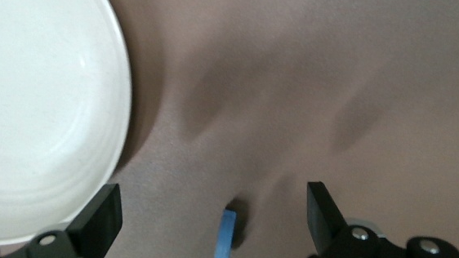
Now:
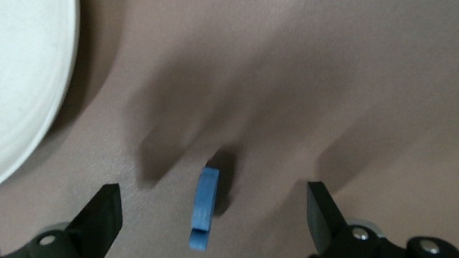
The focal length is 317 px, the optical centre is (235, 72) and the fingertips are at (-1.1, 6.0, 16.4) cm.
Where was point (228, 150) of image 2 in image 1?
[243, 196]
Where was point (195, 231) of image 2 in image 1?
out of view
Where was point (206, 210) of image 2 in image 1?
[226, 247]
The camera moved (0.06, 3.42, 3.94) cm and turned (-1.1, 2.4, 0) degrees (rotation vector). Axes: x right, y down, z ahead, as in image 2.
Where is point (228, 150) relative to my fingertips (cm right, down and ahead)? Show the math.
Same point in image 1: (243, 196)
Lens distortion: small
Corrected for the turn = (243, 196) rotated by (1.1, -2.4, 0) degrees = (230, 189)
Disparity in y = 189 - 150 = 39 px
Pixels from centre = 189 - 72 = 117 px
Depth = (focal length × move down - pixels from centre × move ahead) / disparity = (317 × 3.42 - 117 × 3.94) / 39 = (1084.14 - 460.98) / 39 = 623.16 / 39 = 16.0 cm
Right of the camera = (x - centre x) × depth / focal length = (228 - 235) × 16.0 / 317 = -0.4 cm
Down from the camera = (y - centre y) × depth / focal length = (150 - 72) × 16.0 / 317 = 3.9 cm
From the fingertips = (right, down, depth) - fingertips = (-0.4, 3.9, 16.0) - (-1.1, 6.0, 16.4) = (0.7, -2.1, -0.4) cm
Between the fingers? no
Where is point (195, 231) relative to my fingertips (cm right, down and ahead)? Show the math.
Same point in image 1: out of view, so can't triangulate
Depth ≈ 14.6 cm
Right of the camera = (x - centre x) × depth / focal length = (195 - 235) × 14.6 / 317 = -1.8 cm
Down from the camera = (y - centre y) × depth / focal length = (231 - 72) × 14.6 / 317 = 7.3 cm
From the fingertips = (right, down, depth) - fingertips = (-1.8, 7.3, 14.6) - (-1.1, 6.0, 16.4) = (-0.7, 1.3, -1.8) cm
Between the fingers? maybe
